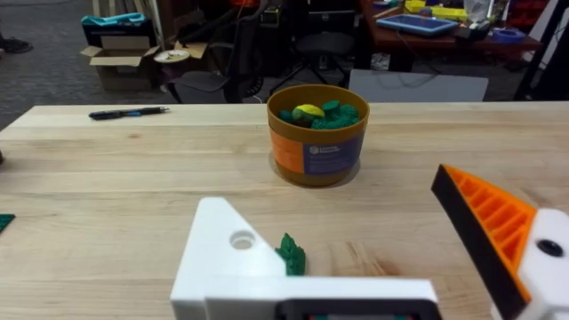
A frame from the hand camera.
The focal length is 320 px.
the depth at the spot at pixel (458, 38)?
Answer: 138.0cm
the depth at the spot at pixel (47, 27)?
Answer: 430.4cm
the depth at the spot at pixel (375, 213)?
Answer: 41.1cm
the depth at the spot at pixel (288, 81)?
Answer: 283.3cm
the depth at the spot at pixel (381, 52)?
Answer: 147.1cm
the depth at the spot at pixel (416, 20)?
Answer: 151.6cm
